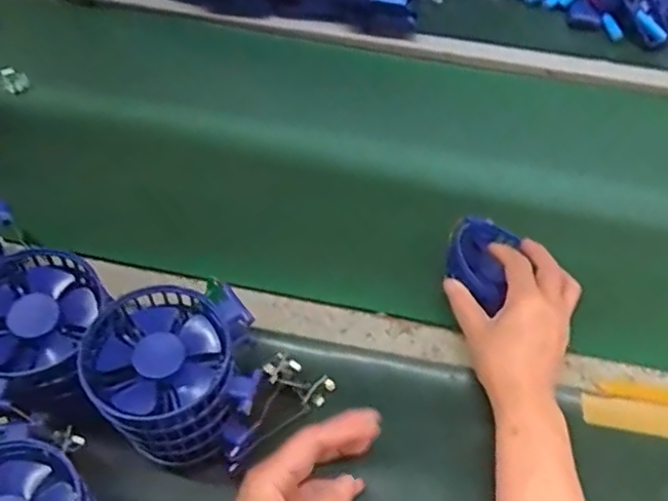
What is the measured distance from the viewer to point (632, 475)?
465mm

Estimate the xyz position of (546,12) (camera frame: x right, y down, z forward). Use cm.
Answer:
(29.5, -33.0, 85.0)

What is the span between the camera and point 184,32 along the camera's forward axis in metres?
0.90

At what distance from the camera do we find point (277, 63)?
903mm

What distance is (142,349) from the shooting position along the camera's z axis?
0.41m

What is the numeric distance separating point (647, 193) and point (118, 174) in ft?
1.97

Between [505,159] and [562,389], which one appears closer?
[562,389]

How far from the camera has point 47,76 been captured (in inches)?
34.62

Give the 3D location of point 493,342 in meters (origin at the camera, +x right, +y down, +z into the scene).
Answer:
(0.124, 0.072, 0.480)

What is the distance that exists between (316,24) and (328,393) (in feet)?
1.73

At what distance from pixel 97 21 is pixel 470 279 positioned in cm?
64.2

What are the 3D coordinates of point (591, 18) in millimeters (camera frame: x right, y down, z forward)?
(346, -311, 819)

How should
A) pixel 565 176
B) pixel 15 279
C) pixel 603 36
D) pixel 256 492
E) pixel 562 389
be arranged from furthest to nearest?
1. pixel 603 36
2. pixel 565 176
3. pixel 562 389
4. pixel 15 279
5. pixel 256 492

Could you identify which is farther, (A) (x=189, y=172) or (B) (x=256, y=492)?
(A) (x=189, y=172)

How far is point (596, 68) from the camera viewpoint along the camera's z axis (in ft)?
2.57

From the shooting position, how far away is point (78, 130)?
734mm

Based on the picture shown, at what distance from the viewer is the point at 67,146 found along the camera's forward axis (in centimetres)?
73.1

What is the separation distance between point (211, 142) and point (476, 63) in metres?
0.35

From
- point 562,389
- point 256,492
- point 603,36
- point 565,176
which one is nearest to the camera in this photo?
point 256,492

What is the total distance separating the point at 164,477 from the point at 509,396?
0.26 metres

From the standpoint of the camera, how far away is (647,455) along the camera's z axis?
0.47 metres

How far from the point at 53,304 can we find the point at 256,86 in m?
0.62

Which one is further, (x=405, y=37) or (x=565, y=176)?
(x=405, y=37)
